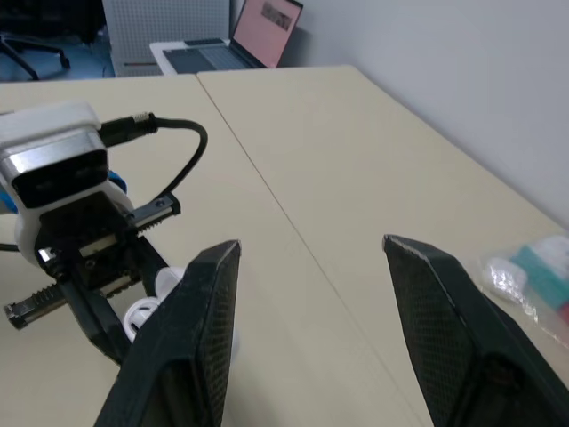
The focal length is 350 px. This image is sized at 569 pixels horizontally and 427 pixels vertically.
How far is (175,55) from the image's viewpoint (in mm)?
1067

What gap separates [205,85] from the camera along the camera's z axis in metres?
0.64

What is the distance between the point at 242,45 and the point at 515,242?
0.97 metres

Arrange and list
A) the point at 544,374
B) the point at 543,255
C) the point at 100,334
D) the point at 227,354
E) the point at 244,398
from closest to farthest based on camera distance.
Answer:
the point at 544,374, the point at 227,354, the point at 100,334, the point at 244,398, the point at 543,255

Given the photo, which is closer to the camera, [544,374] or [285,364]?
[544,374]

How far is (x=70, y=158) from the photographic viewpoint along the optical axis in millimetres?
151

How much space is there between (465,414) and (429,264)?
2.8 cm

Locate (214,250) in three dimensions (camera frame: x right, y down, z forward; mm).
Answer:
(-19, 9, 95)

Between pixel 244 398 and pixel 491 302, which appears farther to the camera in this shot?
pixel 244 398

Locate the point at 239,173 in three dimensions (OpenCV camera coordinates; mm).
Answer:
(-62, -57, 470)

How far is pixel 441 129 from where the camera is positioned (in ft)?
2.11

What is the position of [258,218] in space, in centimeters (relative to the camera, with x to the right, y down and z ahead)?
(-3.3, 0.3, 41.8)

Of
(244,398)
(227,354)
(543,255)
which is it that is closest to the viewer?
(227,354)

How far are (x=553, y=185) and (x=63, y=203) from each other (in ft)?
1.95

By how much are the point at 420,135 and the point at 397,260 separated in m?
0.63

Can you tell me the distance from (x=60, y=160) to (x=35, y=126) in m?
0.02

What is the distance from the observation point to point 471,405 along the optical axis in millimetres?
63

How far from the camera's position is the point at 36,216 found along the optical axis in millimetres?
177

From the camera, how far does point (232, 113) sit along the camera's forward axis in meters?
0.58

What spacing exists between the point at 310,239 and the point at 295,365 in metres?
0.15

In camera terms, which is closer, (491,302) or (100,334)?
(491,302)

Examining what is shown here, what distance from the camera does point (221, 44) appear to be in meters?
1.18

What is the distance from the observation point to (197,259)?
0.09 metres
